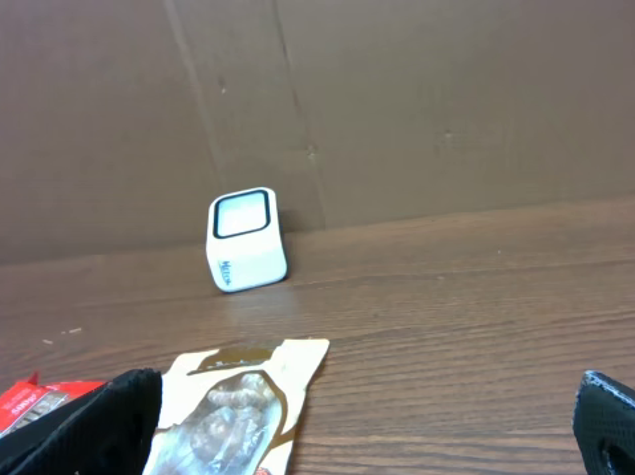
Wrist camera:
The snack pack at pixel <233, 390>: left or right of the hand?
left
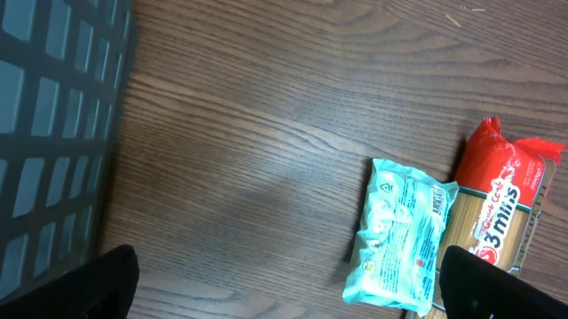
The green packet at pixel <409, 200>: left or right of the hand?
right
